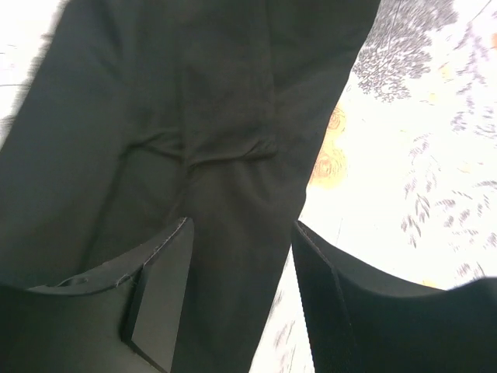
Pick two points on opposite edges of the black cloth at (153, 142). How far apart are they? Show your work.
Actual size ~ 24.1 cm
Opposite edges: (26, 97), (304, 196)
Size in the image = sqrt((304 - 26)**2 + (196 - 97)**2) = 295 px
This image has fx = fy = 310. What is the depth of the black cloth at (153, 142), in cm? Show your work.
Depth = focal length * actual size / size in the image = 310 * 24.1 / 295 = 25.3 cm
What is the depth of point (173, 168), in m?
0.246
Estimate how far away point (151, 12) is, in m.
0.258
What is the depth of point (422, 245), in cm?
26.1
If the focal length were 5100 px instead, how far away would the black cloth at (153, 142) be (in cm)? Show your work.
Depth = focal length * actual size / size in the image = 5100 * 24.1 / 295 = 416.6 cm
